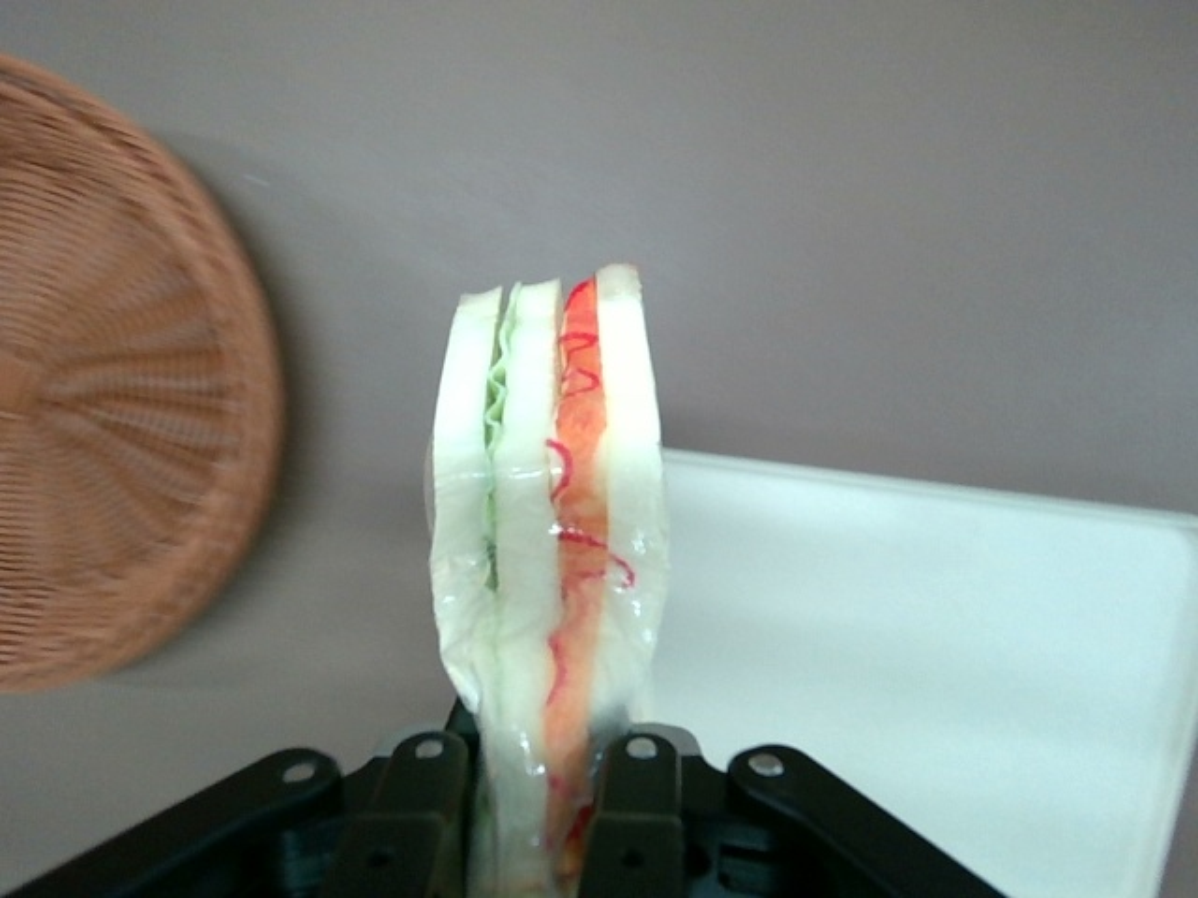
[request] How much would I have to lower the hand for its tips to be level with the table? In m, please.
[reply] 0.239
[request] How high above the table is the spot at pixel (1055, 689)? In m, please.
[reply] 0.000
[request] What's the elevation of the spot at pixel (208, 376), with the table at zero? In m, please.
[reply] 0.016
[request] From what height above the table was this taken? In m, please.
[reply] 0.395
